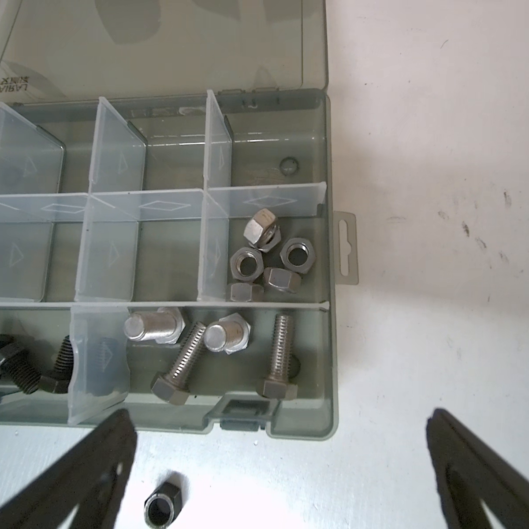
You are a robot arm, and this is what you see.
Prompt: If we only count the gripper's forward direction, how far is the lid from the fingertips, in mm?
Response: 258

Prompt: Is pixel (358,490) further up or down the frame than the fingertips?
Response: down

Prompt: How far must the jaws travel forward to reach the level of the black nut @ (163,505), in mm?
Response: 45

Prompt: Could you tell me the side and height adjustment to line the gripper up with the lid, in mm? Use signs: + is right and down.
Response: (-203, -128)

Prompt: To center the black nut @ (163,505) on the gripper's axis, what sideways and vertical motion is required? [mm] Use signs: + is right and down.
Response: (-76, 134)

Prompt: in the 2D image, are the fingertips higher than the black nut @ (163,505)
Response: yes

